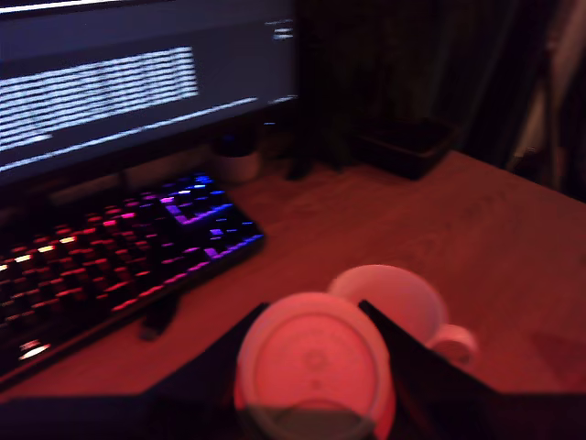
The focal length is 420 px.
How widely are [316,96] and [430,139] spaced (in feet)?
0.612

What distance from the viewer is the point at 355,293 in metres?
0.322

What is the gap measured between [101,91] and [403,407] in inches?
14.27

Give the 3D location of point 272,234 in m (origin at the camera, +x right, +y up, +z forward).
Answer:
(-0.023, -0.016, 0.482)

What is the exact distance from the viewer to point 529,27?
89.3cm

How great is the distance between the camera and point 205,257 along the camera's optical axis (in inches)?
15.84

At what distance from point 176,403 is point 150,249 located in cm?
35.0

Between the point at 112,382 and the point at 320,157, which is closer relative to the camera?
the point at 112,382

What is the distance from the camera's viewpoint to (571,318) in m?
0.403

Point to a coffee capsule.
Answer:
[316, 366]

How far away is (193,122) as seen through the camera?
1.430 feet

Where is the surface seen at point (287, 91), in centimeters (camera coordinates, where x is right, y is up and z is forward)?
(-0.6, 15.6, 50.3)

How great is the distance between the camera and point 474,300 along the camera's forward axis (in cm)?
41.6

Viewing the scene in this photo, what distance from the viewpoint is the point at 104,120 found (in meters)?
0.374

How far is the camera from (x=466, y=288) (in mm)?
428

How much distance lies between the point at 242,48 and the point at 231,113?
6.8 centimetres

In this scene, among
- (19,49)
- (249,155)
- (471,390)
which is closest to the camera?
(471,390)

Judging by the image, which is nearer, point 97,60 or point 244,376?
point 244,376
